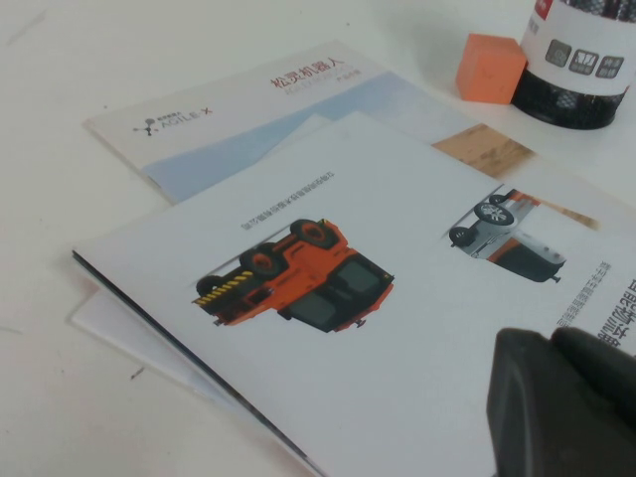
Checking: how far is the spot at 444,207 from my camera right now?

Approximately 13.4 in.

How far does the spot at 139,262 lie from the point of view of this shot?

The spot at 139,262 sits about 11.3 in away.

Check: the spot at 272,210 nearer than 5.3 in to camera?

no

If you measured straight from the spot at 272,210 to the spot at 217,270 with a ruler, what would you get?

Estimated: 2.2 in.

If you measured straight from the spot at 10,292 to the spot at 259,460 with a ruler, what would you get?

I get 5.7 in.

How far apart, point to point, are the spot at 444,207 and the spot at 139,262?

Somewhere around 6.6 in.

